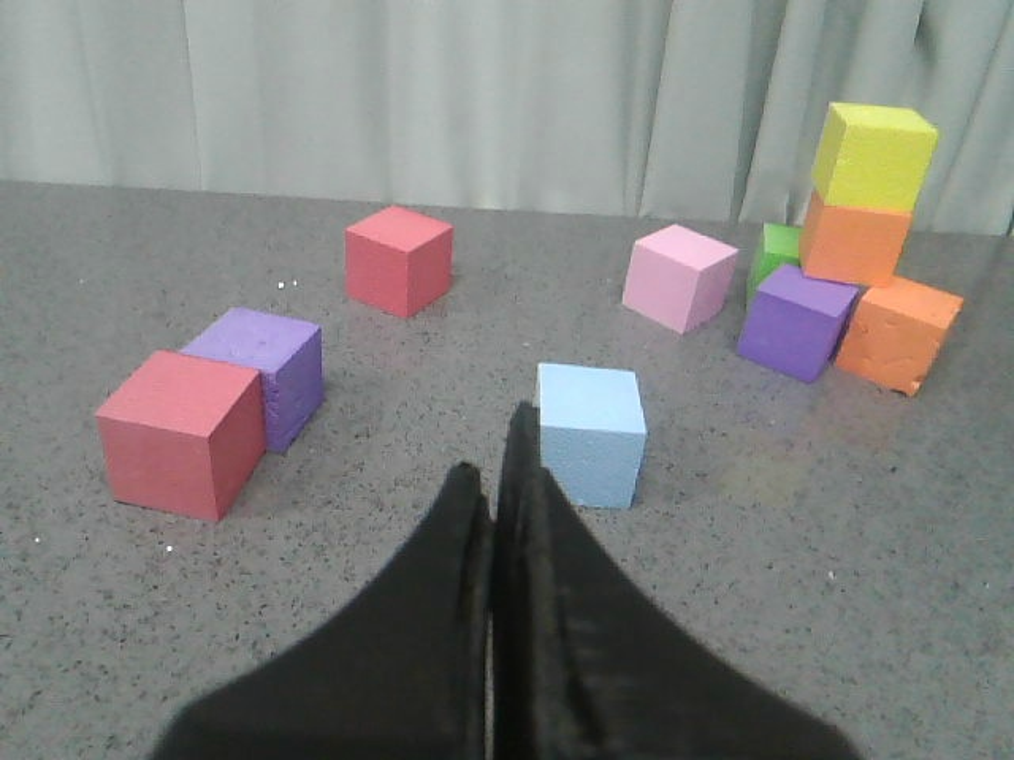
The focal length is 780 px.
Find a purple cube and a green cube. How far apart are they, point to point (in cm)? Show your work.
Purple cube: pixel (279, 347), depth ≈ 46.0 cm
Green cube: pixel (780, 238), depth ≈ 65.8 cm
Offset across the image ≈ 37.6 cm
Depth offset = 65.8 − 46.0 = 19.8 cm
Total distance = √(offset across the image² + depth offset²) = √(37.6² + 19.8²) = 42.5 cm
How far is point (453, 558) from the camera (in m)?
0.09
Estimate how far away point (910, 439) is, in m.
0.54
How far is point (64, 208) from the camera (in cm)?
72.5
